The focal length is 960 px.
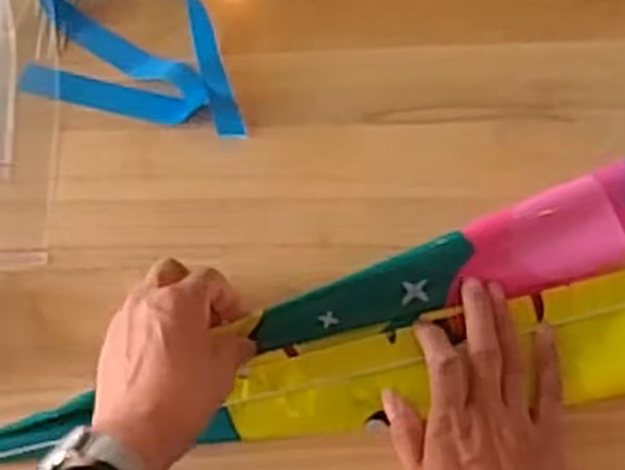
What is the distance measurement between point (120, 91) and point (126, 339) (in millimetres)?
233

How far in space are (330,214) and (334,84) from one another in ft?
0.345

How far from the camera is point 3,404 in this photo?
2.065ft

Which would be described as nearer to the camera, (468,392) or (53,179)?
(468,392)

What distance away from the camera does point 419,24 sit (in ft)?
2.398

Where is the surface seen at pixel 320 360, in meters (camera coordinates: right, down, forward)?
(0.005, 0.081, 0.630)

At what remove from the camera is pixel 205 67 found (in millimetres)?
704

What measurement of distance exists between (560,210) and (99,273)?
0.313 meters

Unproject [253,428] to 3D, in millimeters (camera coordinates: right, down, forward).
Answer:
(-37, 120, 607)

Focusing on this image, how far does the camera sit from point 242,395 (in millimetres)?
615

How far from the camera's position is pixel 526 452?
22.75 inches

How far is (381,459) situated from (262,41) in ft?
1.060

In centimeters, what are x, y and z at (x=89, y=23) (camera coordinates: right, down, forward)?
(-17.2, -16.3, 73.2)

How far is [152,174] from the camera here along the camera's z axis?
684 millimetres

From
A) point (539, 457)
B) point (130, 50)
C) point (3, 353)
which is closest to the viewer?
point (539, 457)

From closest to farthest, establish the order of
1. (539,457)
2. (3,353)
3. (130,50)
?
(539,457), (3,353), (130,50)

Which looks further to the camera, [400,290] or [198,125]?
[198,125]

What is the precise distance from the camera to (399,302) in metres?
0.635

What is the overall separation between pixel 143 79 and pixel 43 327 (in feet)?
0.641

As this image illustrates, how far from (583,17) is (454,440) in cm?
34.3

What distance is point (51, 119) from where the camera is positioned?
707 mm

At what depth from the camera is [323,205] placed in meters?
0.677

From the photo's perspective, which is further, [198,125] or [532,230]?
[198,125]
